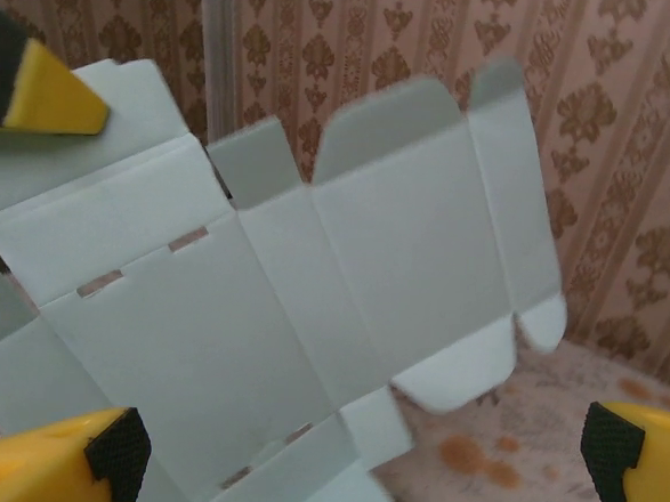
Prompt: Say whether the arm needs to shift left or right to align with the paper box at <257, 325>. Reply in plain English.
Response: Relative to the end effector, the paper box at <257, 325> falls on the left.

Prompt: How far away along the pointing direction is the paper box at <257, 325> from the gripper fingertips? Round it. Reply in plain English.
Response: Depth-wise, along the approach, the paper box at <257, 325> lies in front of the fingers by 13 cm.

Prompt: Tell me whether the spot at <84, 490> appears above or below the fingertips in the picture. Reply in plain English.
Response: The spot at <84, 490> appears below the fingertips in the picture.

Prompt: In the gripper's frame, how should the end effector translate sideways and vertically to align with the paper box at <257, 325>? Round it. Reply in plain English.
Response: To line the gripper up with the paper box at <257, 325> in its own frame, it should move 6 cm left and 6 cm down.

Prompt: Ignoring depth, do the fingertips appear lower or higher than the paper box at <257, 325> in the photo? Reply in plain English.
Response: In the photo, the fingertips appear lower than the paper box at <257, 325>.

